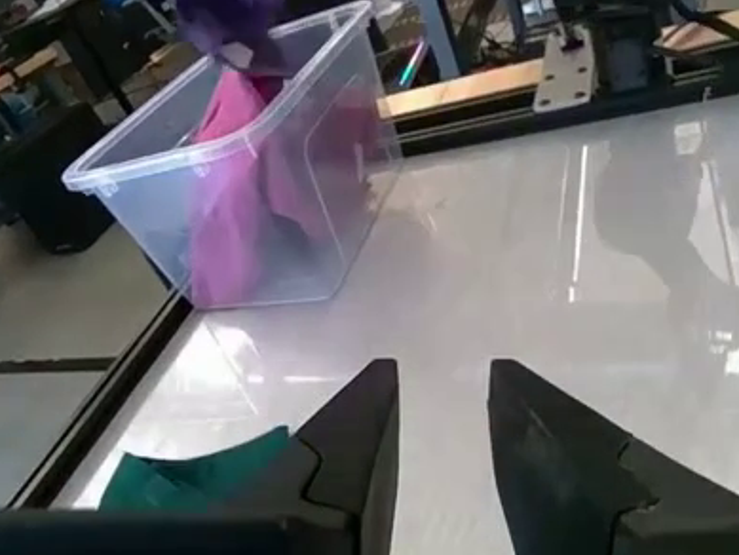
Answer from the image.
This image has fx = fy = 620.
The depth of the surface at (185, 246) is 0.475 meters.
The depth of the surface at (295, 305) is 0.493 meters.
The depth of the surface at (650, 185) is 0.438 meters.
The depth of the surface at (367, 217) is 0.531 meters.
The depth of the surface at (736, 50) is 0.508 meters.
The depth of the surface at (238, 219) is 0.436 meters.
